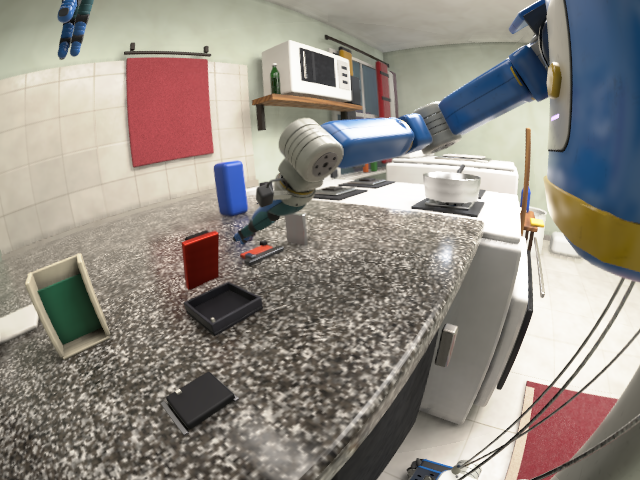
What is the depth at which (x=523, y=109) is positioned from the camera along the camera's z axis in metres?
2.566

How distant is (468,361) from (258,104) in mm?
2013

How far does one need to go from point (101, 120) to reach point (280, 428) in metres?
1.773

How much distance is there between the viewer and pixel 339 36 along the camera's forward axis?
2668 millimetres

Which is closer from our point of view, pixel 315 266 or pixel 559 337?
pixel 315 266

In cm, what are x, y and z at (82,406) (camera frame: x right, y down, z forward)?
(-27.1, 19.0, 19.2)

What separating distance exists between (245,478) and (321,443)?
0.071 meters

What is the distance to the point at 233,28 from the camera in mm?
1685

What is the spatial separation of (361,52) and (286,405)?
3673 millimetres

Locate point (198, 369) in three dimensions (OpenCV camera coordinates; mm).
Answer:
(-141, 151, 278)

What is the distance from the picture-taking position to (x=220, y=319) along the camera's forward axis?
0.344 meters

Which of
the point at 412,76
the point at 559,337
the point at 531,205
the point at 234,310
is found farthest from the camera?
the point at 412,76

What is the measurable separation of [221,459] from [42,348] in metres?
0.382

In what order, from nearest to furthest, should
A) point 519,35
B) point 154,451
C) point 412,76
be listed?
1. point 154,451
2. point 519,35
3. point 412,76

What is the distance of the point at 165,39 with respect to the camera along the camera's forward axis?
4.334 feet

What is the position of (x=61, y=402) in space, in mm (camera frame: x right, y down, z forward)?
(-310, 195, 186)

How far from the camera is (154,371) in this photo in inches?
10.53

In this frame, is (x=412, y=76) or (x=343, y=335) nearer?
(x=343, y=335)

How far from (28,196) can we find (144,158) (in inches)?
30.24

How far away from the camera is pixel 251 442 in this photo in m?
0.191

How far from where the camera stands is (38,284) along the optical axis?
9.82 inches

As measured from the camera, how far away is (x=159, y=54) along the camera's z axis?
1330mm
